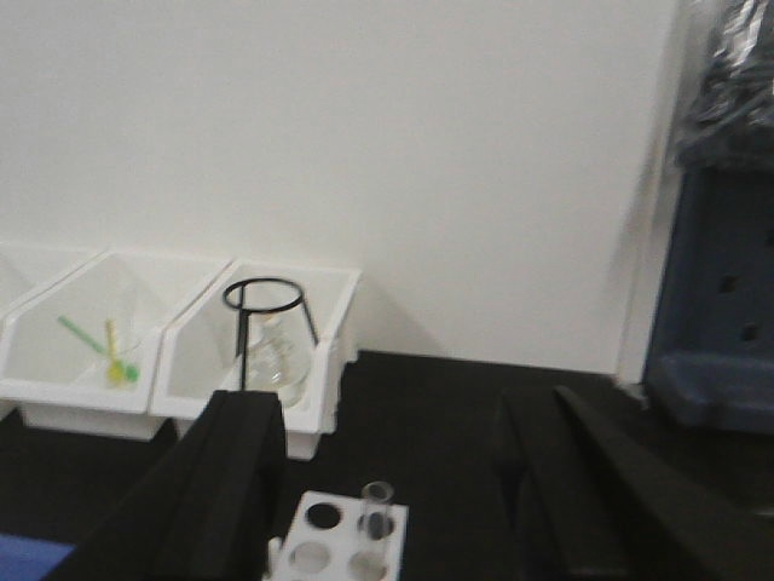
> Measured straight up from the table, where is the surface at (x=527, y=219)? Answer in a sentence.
It's 18.7 cm up.
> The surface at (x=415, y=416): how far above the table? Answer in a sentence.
It's 0.0 cm up.
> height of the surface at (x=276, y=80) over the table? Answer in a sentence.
It's 32.2 cm up.
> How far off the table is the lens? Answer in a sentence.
It's 39.3 cm up.
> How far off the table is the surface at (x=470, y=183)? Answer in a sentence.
Its height is 22.4 cm.
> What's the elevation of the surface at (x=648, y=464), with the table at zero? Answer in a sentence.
Its height is 33.5 cm.
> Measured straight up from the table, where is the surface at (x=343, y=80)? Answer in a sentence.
Its height is 32.5 cm.
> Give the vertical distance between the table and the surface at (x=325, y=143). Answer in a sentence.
It's 25.7 cm up.
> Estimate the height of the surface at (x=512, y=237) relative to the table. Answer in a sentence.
Its height is 16.4 cm.
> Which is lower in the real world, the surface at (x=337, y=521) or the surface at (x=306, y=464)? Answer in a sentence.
It's the surface at (x=306, y=464).
